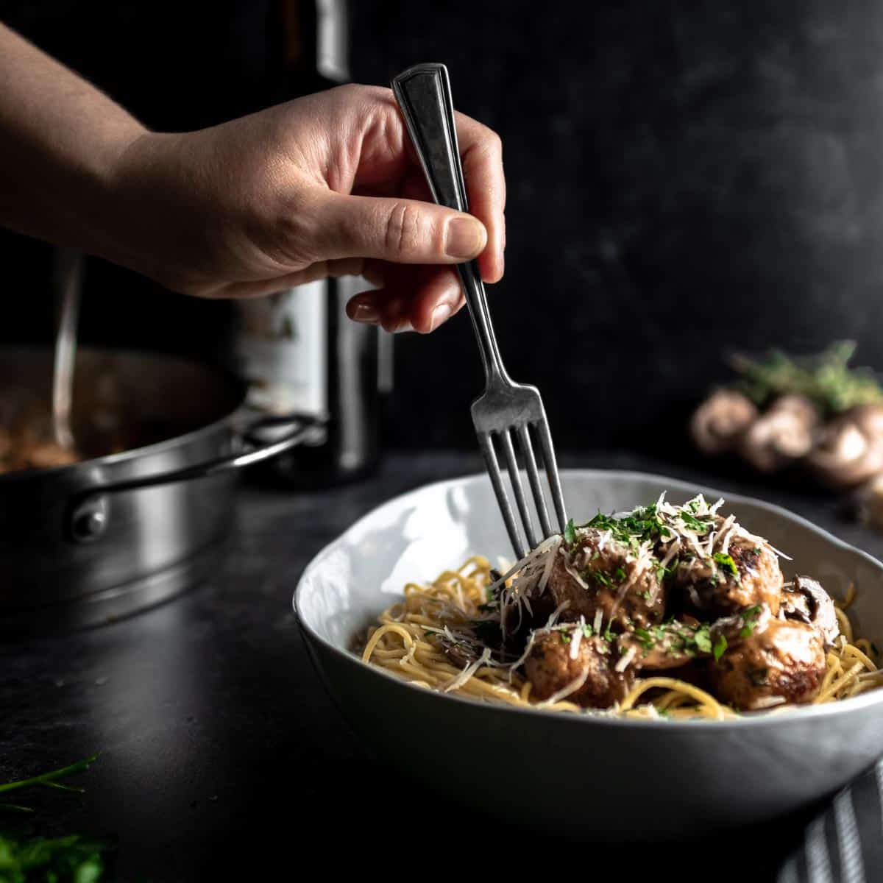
Query: Estimate how far from the lens the whole mushroom @ (781, 433) is. I need it in centimetres. Round it. Number only.
Result: 83
Query: Camera-to-silver fork @ (498, 393) range in centimetres? Round it. Number only.
Result: 56
Query: Estimate the distance from the camera to the spot at pixel (693, 587). I need it in centimetres. Round it. Number only.
Result: 50
